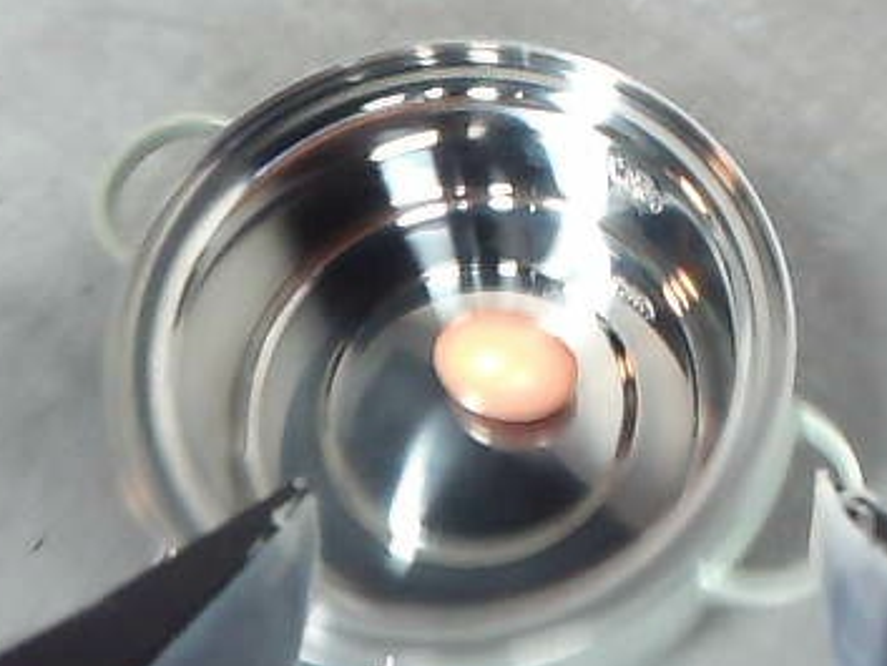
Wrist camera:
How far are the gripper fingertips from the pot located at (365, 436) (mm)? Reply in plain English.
Measured at the fingertips, my distance to the pot is 332 mm.
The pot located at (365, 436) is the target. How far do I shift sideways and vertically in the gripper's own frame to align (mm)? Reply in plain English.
The alignment correction needed for the pot located at (365, 436) in the tool frame is 87 mm left and 144 mm down.
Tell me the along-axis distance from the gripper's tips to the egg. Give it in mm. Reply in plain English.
Depth-wise, along the approach, the egg lies in front of the fingers by 278 mm.
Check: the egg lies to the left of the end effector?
yes
